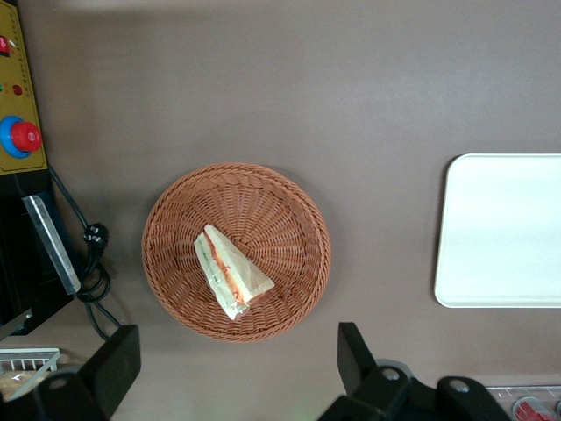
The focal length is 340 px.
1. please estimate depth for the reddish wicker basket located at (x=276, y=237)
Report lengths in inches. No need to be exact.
About 22 inches from the camera.
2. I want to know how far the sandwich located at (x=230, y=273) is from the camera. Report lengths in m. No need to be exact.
Approximately 0.49 meters.
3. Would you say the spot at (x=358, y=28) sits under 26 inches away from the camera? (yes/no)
yes
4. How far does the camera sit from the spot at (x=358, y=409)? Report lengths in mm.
Roughly 83 millimeters from the viewpoint.
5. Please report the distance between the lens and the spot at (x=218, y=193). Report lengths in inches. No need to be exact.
I'd say 21 inches.
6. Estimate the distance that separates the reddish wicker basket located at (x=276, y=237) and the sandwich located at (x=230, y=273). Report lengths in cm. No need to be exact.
Looks like 11 centimeters.
